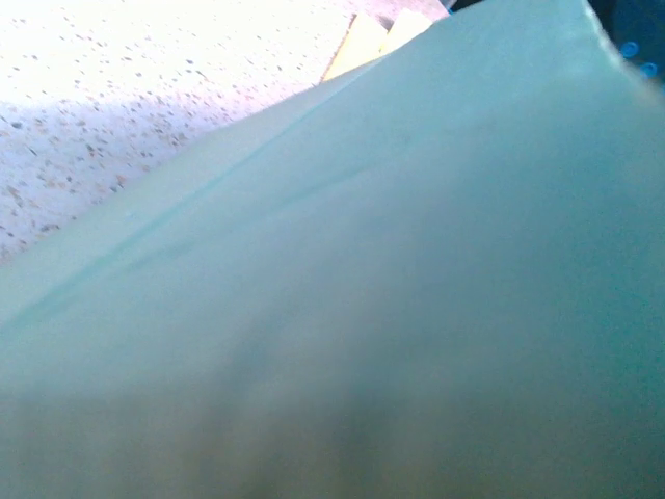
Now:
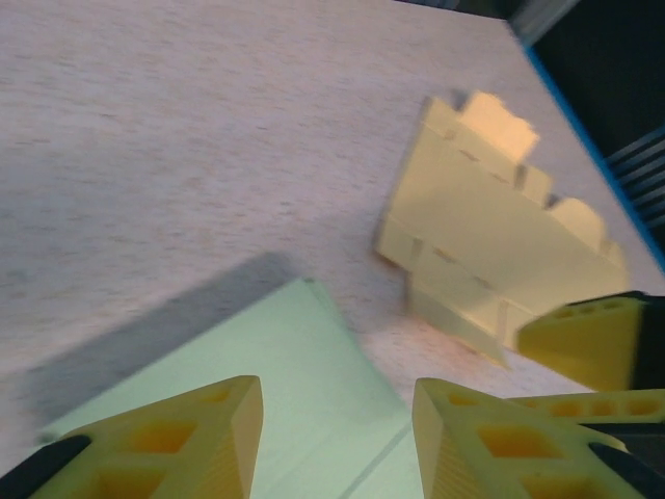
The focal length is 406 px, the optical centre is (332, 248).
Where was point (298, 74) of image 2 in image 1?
out of view
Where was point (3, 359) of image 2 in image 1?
out of view
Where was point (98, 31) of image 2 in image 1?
out of view
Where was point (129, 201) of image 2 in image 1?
out of view
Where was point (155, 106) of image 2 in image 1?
out of view
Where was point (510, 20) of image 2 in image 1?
out of view
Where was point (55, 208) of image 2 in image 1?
out of view
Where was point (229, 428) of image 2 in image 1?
on the gripper
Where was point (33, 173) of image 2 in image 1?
out of view
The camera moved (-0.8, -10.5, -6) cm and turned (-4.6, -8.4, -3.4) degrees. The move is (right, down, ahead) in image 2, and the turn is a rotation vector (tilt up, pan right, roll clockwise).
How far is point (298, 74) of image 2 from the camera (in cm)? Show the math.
Same point in image 1: out of view, so can't triangulate
Estimated depth ≈ 37.3 cm
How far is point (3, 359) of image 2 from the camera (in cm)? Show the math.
Same point in image 1: out of view, so can't triangulate
Estimated depth ≈ 19.6 cm
